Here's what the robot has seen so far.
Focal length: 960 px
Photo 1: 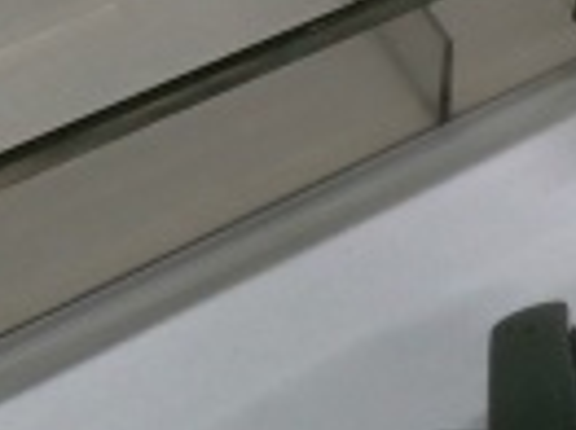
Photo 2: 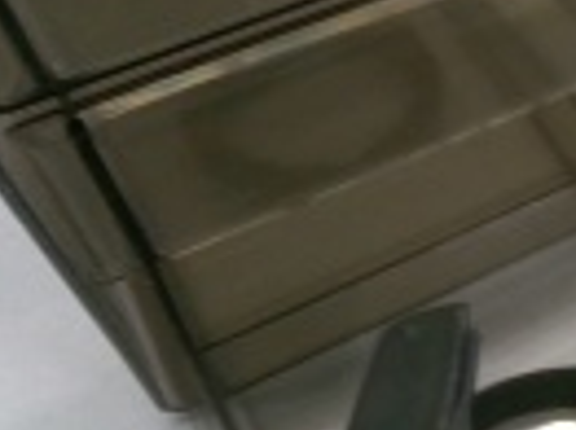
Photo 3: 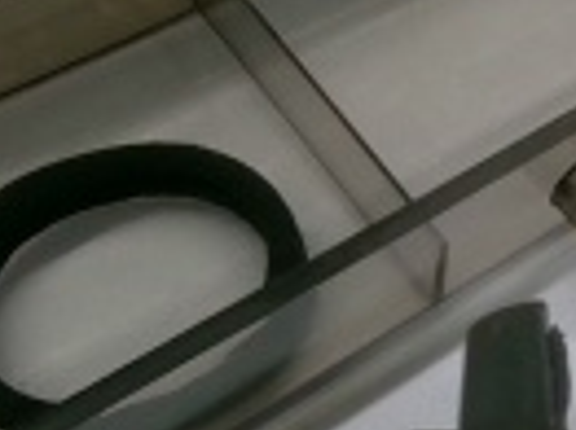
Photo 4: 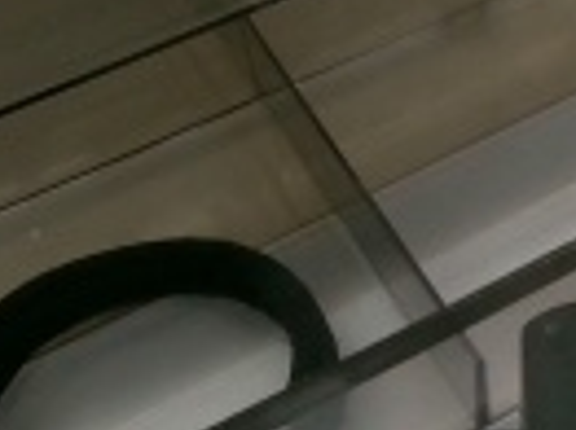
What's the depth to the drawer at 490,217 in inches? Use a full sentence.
The drawer at 490,217 sits 5.4 inches from the camera.
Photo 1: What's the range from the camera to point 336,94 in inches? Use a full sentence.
The camera is separated from point 336,94 by 4.4 inches.
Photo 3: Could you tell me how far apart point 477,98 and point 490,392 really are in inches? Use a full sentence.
In the real scene, point 477,98 and point 490,392 are separated by 3.4 inches, point to point.
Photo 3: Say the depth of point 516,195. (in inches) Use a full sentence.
The camera is separated from point 516,195 by 4.7 inches.
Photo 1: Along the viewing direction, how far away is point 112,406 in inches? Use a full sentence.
From where the picture was taken, point 112,406 is about 4.6 inches away.
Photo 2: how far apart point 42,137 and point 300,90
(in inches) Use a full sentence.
The straight-line distance between point 42,137 and point 300,90 is 1.1 inches.
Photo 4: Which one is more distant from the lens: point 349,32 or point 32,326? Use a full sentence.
Of point 349,32 and point 32,326, the more distant from the viewpoint is point 349,32.
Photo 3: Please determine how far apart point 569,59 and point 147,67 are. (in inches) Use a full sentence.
The Euclidean distance from point 569,59 to point 147,67 measures 2.7 inches.
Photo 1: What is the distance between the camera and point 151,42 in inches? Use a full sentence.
From the lens, point 151,42 is about 5.6 inches away.
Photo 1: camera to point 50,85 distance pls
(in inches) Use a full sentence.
Judging by eye, point 50,85 is 5.5 inches from the camera.
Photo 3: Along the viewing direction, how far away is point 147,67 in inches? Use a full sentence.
Point 147,67 appears at a camera distance of 6.5 inches.
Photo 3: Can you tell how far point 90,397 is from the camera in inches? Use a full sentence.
From the lens, point 90,397 is about 4.0 inches away.
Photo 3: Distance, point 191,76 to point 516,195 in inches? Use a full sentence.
Measured point to point, point 191,76 and point 516,195 are 2.5 inches apart.
